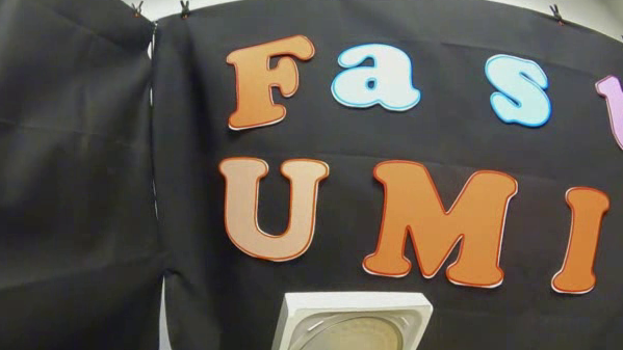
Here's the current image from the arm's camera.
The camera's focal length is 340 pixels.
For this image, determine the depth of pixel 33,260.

About 48.7 cm

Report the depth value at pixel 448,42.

About 82.3 cm

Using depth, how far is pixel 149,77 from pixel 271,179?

About 64.0 cm

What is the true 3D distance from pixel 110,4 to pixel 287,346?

About 122.7 cm

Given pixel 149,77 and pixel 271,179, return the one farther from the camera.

Pixel 149,77

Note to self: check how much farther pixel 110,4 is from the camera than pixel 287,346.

About 51.0 cm

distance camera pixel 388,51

About 85.4 cm

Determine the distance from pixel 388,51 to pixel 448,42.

About 18.7 cm

